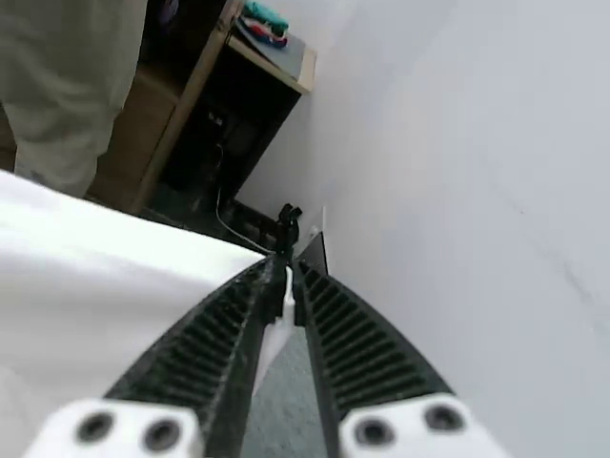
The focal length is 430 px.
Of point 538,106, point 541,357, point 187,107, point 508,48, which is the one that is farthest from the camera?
point 187,107

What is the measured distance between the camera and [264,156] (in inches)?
58.82

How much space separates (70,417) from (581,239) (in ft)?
2.07

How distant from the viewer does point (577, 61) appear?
2.177 ft

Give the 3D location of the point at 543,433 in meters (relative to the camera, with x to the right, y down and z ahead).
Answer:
(0.290, 0.251, 0.514)

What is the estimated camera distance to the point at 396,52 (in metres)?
1.21

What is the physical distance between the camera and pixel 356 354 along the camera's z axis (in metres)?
0.10

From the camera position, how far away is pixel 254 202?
161.7 cm

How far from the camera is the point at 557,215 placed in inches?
23.92

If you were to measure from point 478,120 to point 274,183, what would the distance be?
0.86 metres

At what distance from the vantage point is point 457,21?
100.4 centimetres

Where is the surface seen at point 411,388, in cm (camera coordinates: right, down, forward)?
(2.2, 3.3, 8.6)

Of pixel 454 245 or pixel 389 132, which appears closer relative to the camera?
pixel 454 245

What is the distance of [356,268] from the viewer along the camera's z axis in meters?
1.09

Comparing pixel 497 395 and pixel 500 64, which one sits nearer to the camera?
pixel 497 395

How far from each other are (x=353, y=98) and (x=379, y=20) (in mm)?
242

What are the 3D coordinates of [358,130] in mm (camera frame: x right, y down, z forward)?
(177, -276, 1292)

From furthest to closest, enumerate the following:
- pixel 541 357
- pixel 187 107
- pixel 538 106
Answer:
pixel 187 107 > pixel 538 106 > pixel 541 357

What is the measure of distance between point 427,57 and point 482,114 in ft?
1.03

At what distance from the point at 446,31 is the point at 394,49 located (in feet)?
0.71

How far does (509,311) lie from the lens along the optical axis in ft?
2.06

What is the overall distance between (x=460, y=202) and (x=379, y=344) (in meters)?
0.76

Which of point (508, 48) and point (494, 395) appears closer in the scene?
point (494, 395)
